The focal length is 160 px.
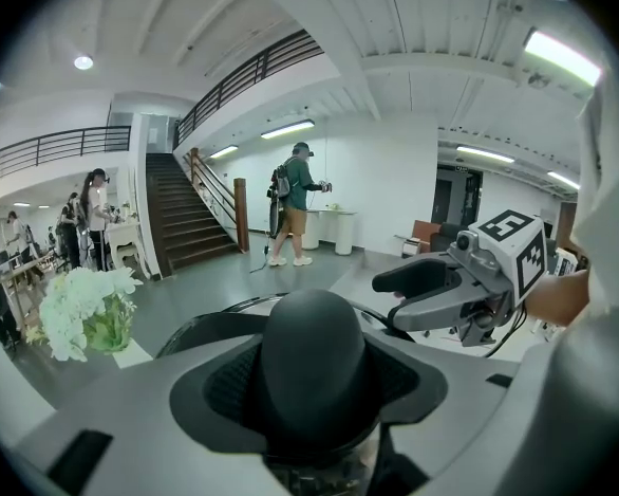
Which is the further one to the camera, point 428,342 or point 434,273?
point 428,342

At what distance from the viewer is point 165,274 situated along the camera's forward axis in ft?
5.48

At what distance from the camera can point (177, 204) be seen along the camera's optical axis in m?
2.69

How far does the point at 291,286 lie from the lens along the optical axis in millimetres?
1769

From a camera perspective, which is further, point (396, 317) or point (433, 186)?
point (433, 186)

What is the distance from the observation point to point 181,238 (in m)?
2.23

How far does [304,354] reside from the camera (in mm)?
80

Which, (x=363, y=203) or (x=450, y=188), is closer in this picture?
(x=363, y=203)

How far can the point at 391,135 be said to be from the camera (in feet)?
7.34

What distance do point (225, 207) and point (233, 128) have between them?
1.70m

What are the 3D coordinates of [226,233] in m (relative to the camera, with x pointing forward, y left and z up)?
(2.893, 1.604, 0.298)

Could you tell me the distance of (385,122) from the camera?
7.263ft

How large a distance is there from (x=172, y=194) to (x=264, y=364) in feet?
13.89

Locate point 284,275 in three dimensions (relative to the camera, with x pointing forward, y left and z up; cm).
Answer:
(199.9, 31.7, -35.1)

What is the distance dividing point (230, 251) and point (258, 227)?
5.619 feet

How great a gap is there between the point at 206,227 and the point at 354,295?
2.76 m

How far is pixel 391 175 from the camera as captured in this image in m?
2.41
